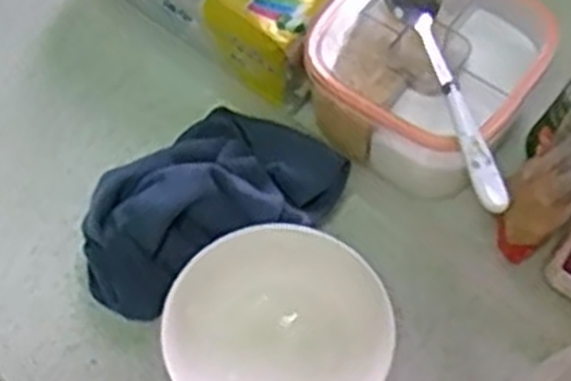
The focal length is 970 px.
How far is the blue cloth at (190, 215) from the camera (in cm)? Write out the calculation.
Edges: (93, 298), (344, 156)
True size: about 18.5 cm
Apparent size = sqrt((344 - 93)^2 + (298 - 156)^2) = 288 px
Distance from the camera = focal length * true size / apparent size = 970 * 18.5 / 288 = 62.3 cm
